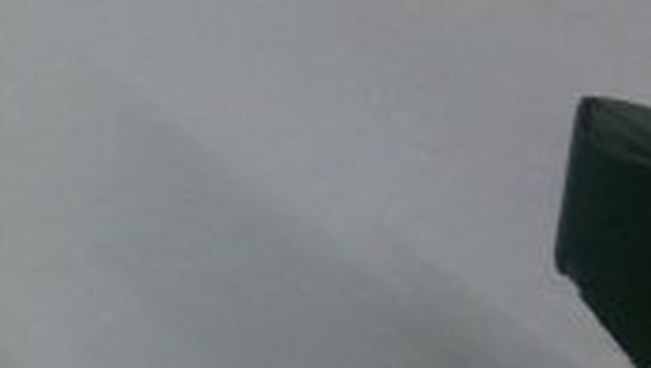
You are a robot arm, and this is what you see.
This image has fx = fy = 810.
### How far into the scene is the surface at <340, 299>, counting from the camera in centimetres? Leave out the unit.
13.8

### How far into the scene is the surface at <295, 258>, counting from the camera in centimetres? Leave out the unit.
14.1

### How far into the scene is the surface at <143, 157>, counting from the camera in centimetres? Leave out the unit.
14.7

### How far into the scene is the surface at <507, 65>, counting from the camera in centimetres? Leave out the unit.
15.7

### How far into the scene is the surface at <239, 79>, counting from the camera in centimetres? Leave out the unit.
15.4

